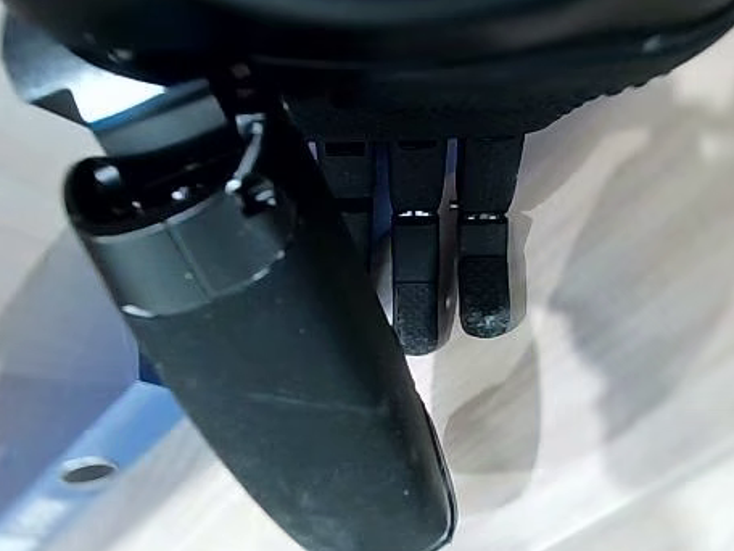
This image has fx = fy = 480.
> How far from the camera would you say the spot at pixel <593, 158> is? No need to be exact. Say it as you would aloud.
Fifteen centimetres
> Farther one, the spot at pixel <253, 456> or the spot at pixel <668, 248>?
The spot at pixel <668, 248>
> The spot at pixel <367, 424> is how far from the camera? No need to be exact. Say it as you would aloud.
Seven centimetres
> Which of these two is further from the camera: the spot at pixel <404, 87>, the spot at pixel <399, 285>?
The spot at pixel <399, 285>
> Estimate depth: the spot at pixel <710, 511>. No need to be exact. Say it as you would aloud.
Twelve centimetres
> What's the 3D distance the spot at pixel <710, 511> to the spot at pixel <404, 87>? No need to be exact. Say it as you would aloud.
Thirteen centimetres
